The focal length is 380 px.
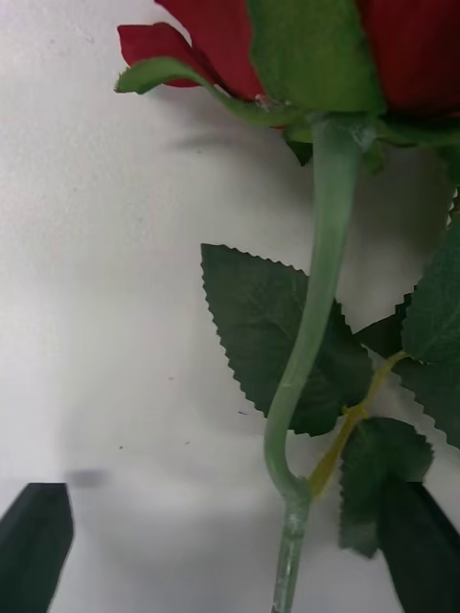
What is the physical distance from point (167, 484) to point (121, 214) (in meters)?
0.08

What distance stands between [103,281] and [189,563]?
0.09 m

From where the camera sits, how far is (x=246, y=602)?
0.12 m

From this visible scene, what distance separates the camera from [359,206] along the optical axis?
102 millimetres

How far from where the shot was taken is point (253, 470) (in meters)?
0.12

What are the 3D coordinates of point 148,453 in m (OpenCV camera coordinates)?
(-0.024, 0.044, 0.113)

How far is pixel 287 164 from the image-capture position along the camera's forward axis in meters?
0.10

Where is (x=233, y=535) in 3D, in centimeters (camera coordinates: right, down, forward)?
(0.2, 7.3, 11.9)

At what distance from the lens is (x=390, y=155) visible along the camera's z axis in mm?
100

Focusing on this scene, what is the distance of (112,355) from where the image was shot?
0.351 feet

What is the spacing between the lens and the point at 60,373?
107mm

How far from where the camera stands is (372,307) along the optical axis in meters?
0.11

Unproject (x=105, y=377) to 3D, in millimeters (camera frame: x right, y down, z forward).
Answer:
(-35, 20, 108)

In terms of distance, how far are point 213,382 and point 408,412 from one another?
60mm

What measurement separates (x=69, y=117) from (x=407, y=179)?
0.299ft

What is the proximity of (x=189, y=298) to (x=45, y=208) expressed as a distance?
45 millimetres

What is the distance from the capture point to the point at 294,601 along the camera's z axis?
0.12 metres

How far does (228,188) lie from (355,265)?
41 mm
